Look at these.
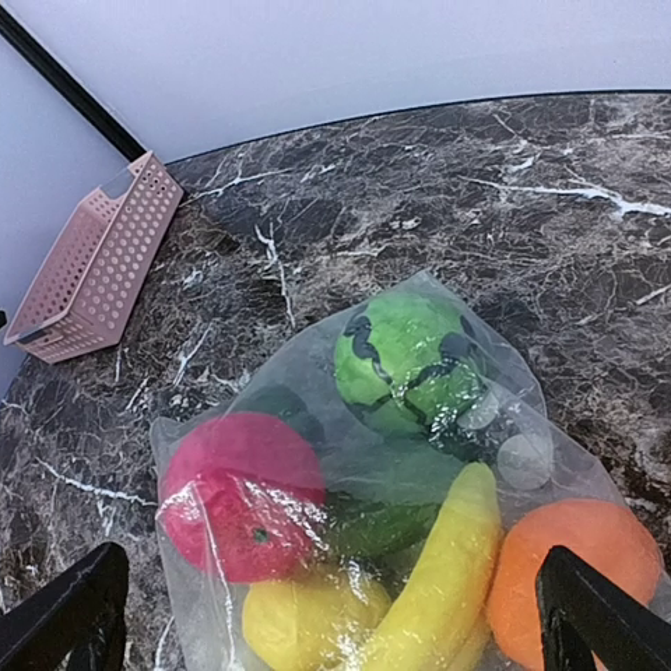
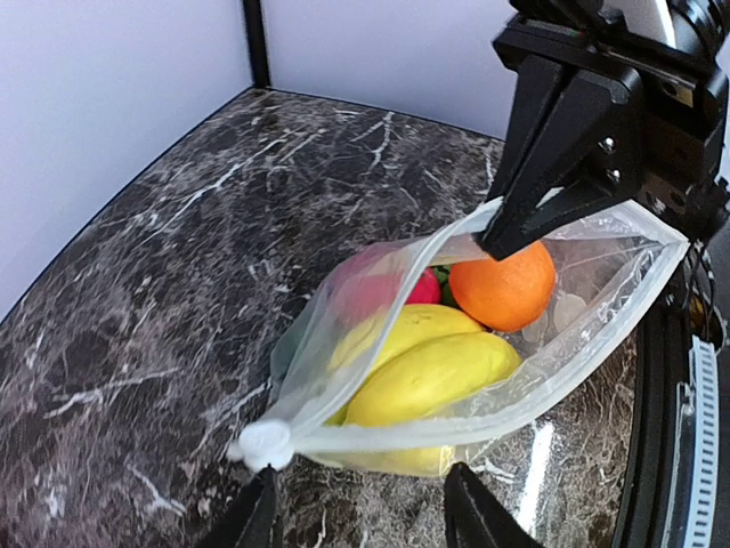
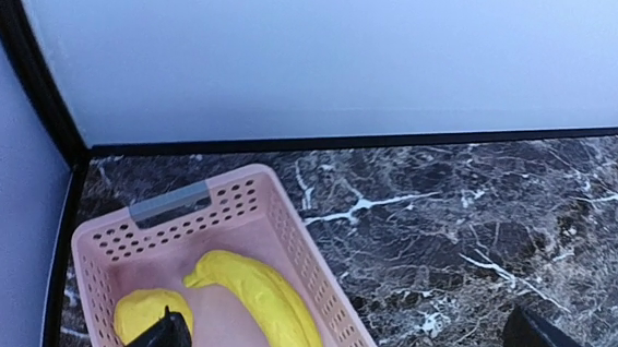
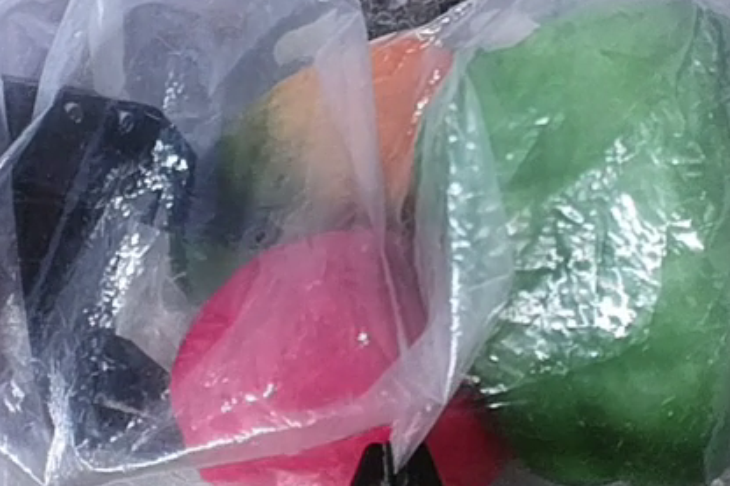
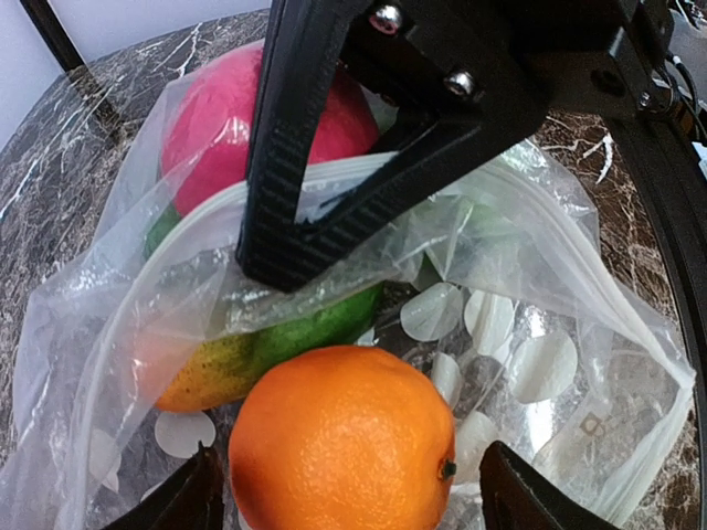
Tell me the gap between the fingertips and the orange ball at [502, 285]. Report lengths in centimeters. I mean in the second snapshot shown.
The gap is 17.3 cm.

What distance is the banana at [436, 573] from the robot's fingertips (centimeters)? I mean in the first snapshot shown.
roughly 9.2 cm

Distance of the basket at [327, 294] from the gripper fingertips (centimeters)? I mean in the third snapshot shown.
Distance is 23.1 cm.

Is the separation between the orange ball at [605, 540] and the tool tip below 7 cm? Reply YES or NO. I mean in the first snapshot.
NO

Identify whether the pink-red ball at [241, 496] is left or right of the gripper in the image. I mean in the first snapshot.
Left, I think.

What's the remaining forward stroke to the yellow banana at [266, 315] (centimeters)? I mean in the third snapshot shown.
13.4 cm forward.

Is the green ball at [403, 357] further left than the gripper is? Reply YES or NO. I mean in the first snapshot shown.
NO

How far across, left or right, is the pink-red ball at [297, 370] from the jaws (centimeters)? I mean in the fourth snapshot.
Something like 1.7 cm to the left.

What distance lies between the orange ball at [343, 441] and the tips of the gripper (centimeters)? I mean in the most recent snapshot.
I'd put it at 1.6 cm.

